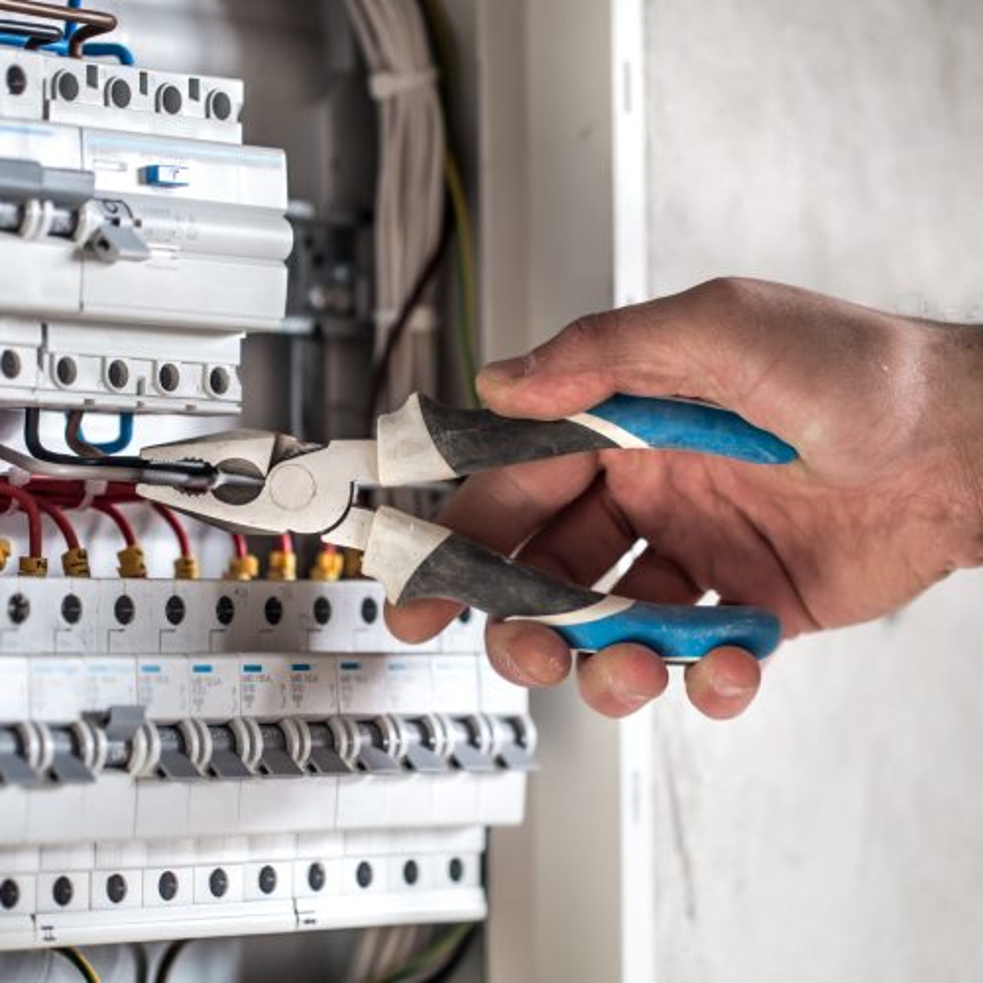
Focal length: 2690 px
### How far is the plier jaw at (274, 476) from the breaker toggle switch at (118, 234)? Tell me briefly.
About 0.084 m.

### distance camera the pliers with blue handle at (453, 555)
Answer in a sentence.
The camera is 0.777 m from the pliers with blue handle at (453, 555).

### Quick one: depth of the blue rubber grip at (679, 630)? Answer in a sentence.
It's about 0.789 m away.

### Tell me if the plier jaw is beyond 2 m from the camera. (yes/no)
No

### Is it more than 1 m from the camera to the breaker toggle switch at (118, 234)? (yes/no)
No

